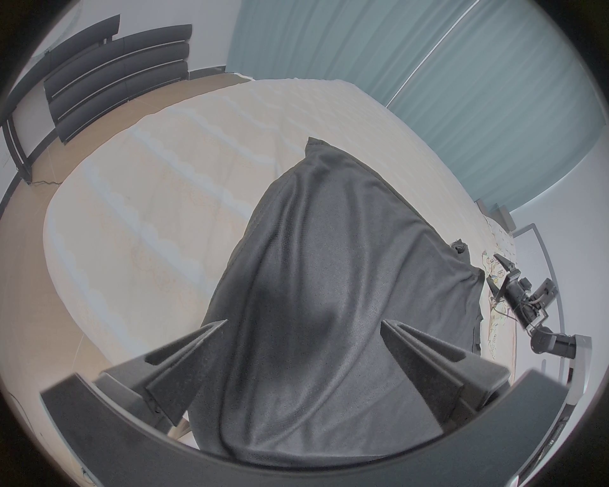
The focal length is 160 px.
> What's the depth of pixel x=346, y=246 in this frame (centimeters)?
around 18.3 centimeters
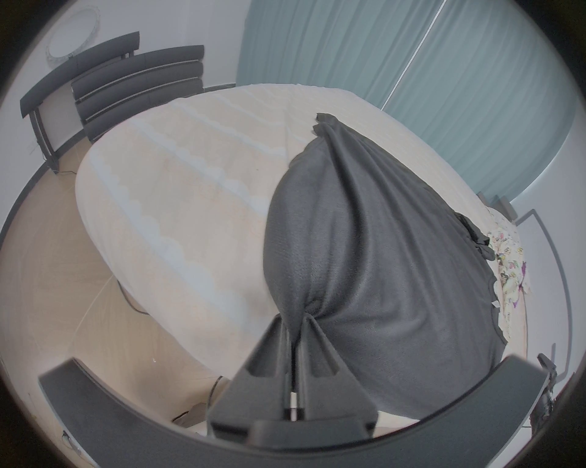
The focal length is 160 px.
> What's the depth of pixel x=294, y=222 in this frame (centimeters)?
around 11.9 centimeters
